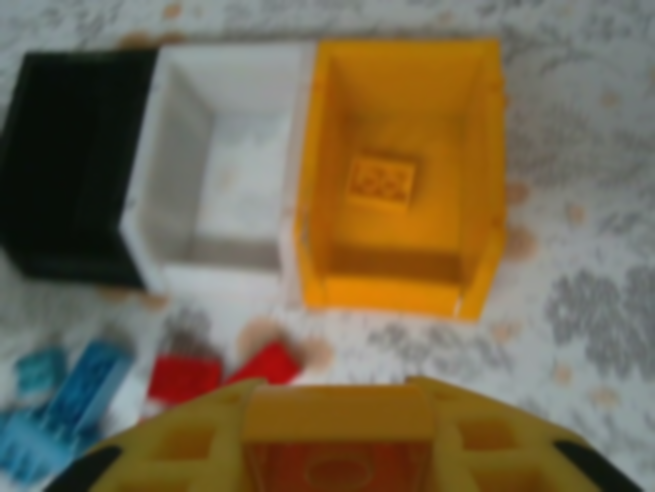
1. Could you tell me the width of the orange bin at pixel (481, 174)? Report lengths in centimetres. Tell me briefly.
I'd say 12.4cm.
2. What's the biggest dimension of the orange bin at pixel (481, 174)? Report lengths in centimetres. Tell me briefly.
Maybe 18.2cm.
